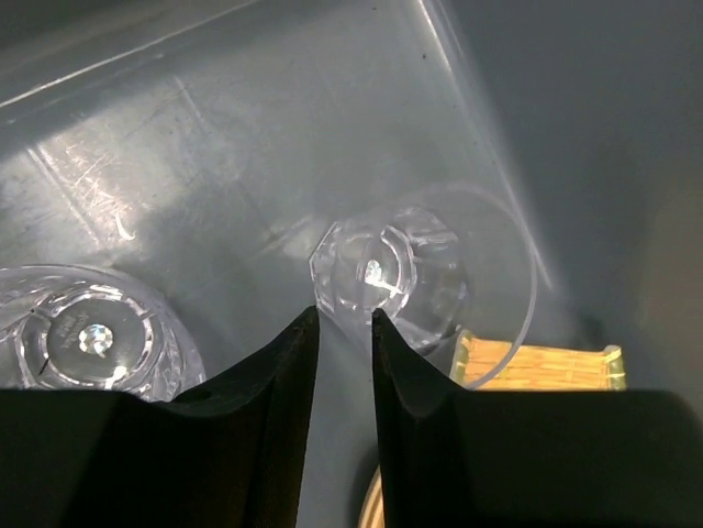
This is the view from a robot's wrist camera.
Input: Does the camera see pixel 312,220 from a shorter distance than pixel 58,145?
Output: No
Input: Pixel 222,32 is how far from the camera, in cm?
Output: 20.0 centimeters
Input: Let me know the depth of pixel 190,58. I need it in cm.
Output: 19.8 centimeters
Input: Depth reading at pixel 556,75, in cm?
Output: 22.0 centimeters
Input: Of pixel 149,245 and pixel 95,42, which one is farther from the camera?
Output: Pixel 149,245
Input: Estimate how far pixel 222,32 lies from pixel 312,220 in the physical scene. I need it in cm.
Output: 9.9 centimeters
